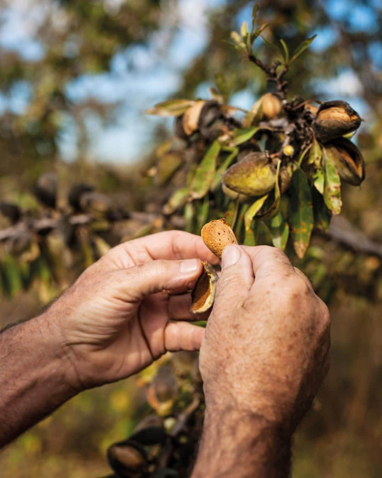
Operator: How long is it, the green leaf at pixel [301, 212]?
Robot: 75 mm
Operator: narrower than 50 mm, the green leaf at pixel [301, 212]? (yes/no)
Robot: yes
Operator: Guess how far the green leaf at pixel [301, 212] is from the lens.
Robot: 560 mm
